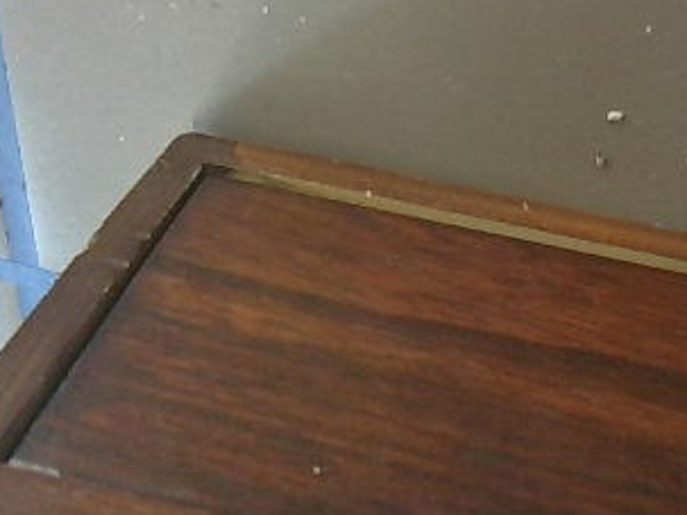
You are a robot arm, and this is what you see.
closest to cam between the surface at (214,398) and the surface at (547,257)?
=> the surface at (214,398)
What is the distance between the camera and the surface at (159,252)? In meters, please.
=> 0.255 m
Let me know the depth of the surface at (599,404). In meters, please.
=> 0.222 m
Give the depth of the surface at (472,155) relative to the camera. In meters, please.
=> 0.270 m
